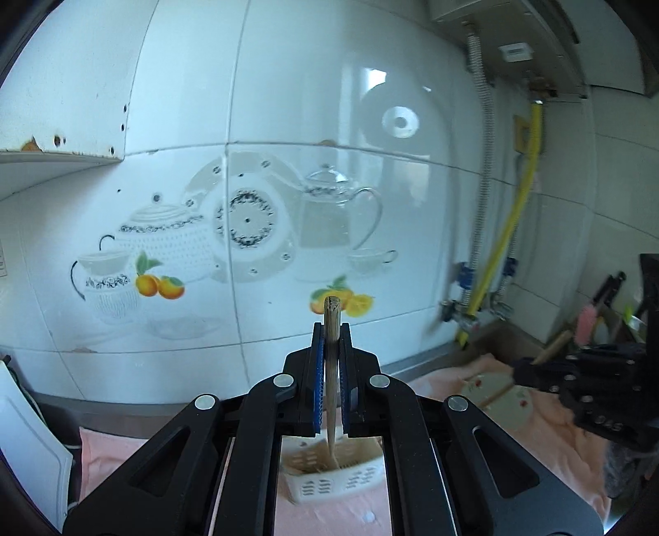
The distance from the camera to pixel (221, 283) exceeds that to pixel (262, 113) by 1.8 inches.
The distance of pixel (407, 282) from pixel (221, 166) is about 12.3 inches.
The estimated distance from pixel (331, 169) to pixel (221, 283) is 7.4 inches.
